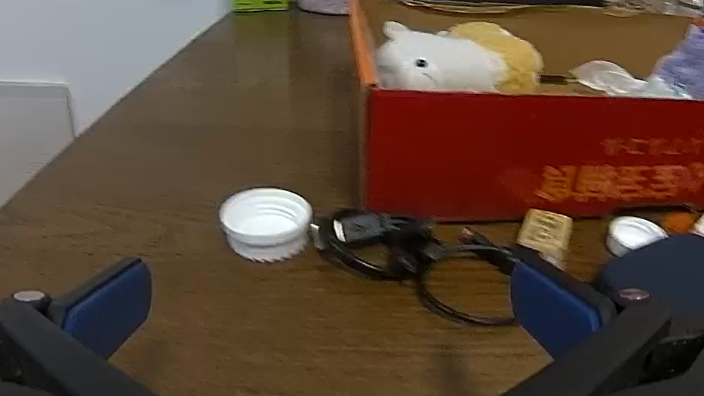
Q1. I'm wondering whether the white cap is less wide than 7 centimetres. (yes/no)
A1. Yes.

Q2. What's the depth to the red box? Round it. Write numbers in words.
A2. Twenty-six centimetres.

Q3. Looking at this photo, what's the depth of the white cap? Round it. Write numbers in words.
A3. Twenty-five centimetres.

